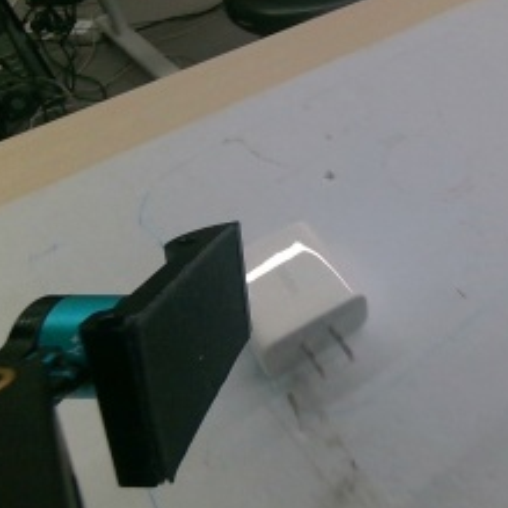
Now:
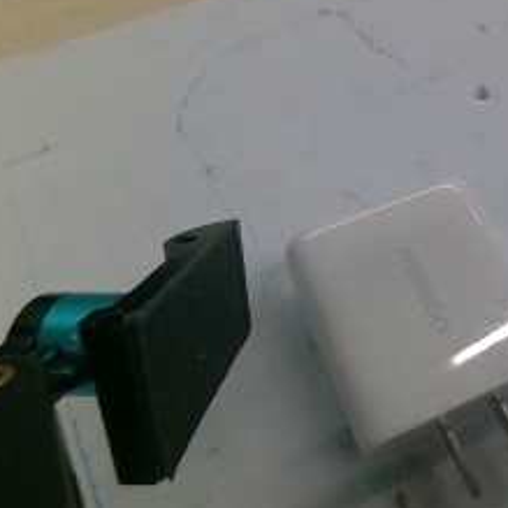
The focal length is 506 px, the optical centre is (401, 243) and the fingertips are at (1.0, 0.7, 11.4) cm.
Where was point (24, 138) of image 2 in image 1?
[38, 243]
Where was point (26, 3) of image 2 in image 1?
[19, 161]
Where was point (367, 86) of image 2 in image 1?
[257, 182]
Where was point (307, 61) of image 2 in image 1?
[218, 172]
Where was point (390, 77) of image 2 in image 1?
[271, 174]
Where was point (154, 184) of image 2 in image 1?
[128, 258]
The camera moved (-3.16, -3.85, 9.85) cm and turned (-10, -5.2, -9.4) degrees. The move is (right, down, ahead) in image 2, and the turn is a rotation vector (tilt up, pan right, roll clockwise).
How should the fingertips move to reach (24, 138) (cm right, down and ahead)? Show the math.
Same point in image 1: (38, 243)
Lens distortion: small
Without the rotation = (38, 243) rotated by (10, 5.2, 9.4) degrees = (107, 103)
Disparity in x = 107 - 24 = 83 px
Pixels from centre = 107 - 401 = -294 px
Depth = (focal length * move right - pixels from centre * move ahead) / disparity = (506 * (-3.16) - (-294) * 9.85) / 83 = (-1598.96 - (-2895.9)) / 83 = 1296.94 / 83 = 15.6 cm
Right of the camera ≈ -11.8 cm
Down from the camera ≈ -3.3 cm
From the fingertips = (right, down, depth) - fingertips = (-11.8, -3.3, 15.6) - (1.0, 0.7, 11.4) = (-12.8, -4.0, 4.2) cm
Would the fingertips close on that exact spot? no
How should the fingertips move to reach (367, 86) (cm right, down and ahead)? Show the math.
Same point in image 1: (257, 182)
Lens distortion: small
Without the rotation = (257, 182) rotated by (10, 5.2, 9.4) degrees = (320, 72)
Disparity in x = 320 - 367 = -47 px
Pixels from centre = 320 - 401 = -81 px
Depth = (focal length * move right - pixels from centre * move ahead) / disparity = (506 * (-3.16) - (-81) * 9.85) / (-47) = (-1598.96 - (-797.85)) / (-47) = -801.11 / (-47) = 17.0 cm
Right of the camera = (x - centre x) * depth / focal length = (367 - 401) * 17.0 / 506 = -1.1 cm
Down from the camera = (y - centre y) * depth / focal length = (86 - 243) * 17.0 / 506 = -5.3 cm
From the fingertips = (right, down, depth) - fingertips = (-1.1, -5.3, 17.0) - (1.0, 0.7, 11.4) = (-2.1, -6.0, 5.6) cm
Would the fingertips close on that exact spot? no
